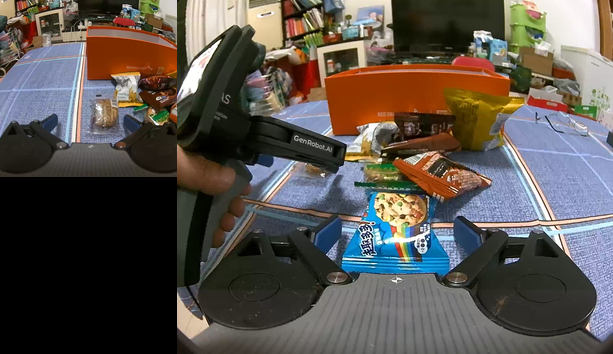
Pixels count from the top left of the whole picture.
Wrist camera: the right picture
* **point (308, 177) z distance from camera:** 23.9 cm
* **distance camera to point (369, 158):** 25.9 cm
* **the green wrapper located at (387, 185)–point (369, 158) distance:** 8.2 cm
* **point (308, 177) distance from point (420, 161):** 14.3 cm
